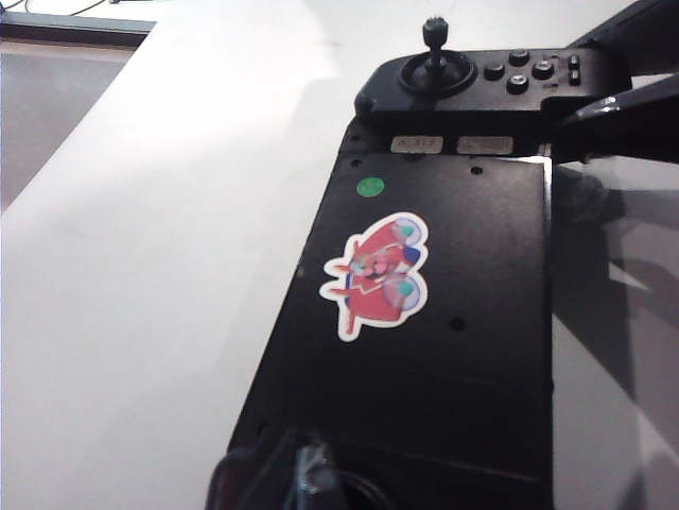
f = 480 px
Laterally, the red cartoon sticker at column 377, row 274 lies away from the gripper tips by 18 mm to the right.
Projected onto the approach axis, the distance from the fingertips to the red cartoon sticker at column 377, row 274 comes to 67 mm.
